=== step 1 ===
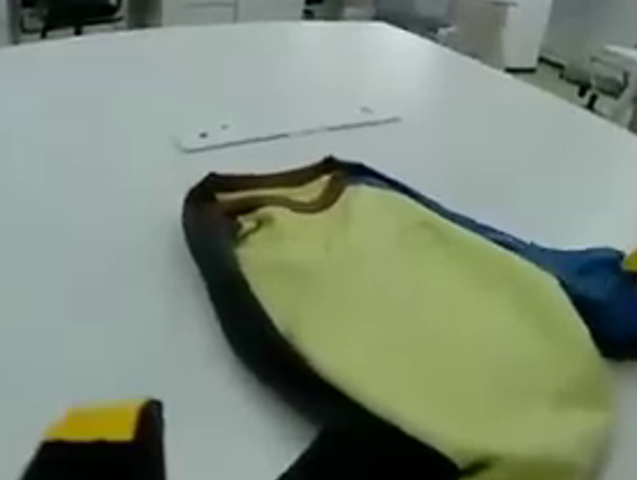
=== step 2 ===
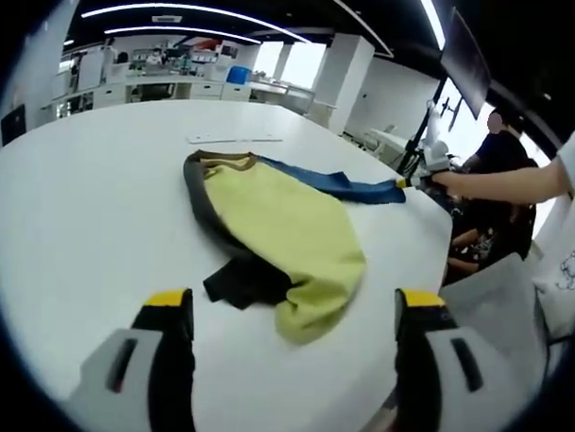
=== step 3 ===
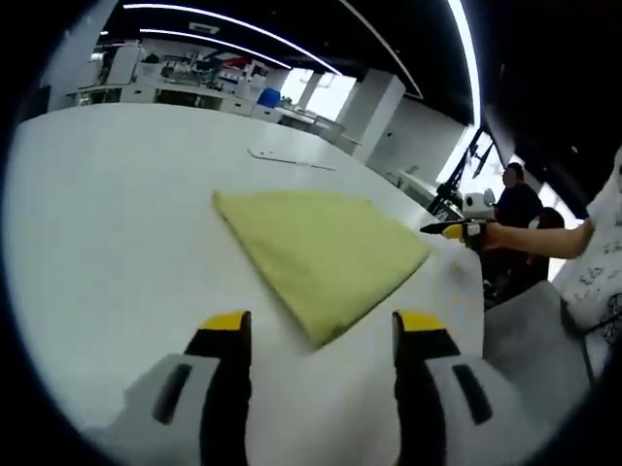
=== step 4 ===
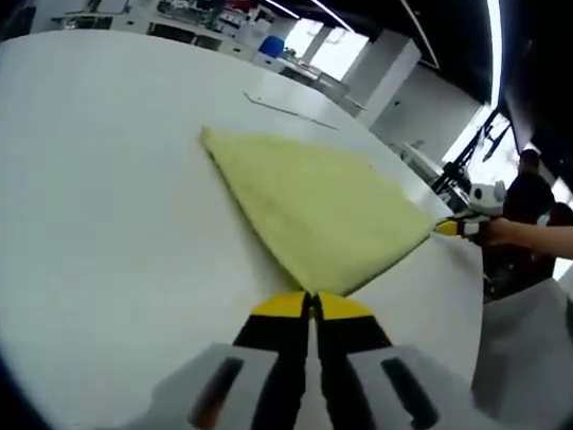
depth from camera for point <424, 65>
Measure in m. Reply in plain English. Roughly 3.773 m.
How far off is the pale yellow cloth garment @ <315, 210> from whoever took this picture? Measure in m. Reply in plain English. The depth is 0.233 m.
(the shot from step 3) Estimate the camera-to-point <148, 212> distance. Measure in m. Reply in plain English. Looks like 0.166 m.
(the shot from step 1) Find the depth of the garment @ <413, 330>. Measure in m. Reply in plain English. Roughly 0.280 m.
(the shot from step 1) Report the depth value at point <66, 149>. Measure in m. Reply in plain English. I'd say 0.478 m.
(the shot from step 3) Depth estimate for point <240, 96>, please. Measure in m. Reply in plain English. Maybe 1.987 m.
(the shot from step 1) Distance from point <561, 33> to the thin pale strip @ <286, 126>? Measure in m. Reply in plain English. I'd say 5.228 m.
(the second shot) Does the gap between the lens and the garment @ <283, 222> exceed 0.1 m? yep
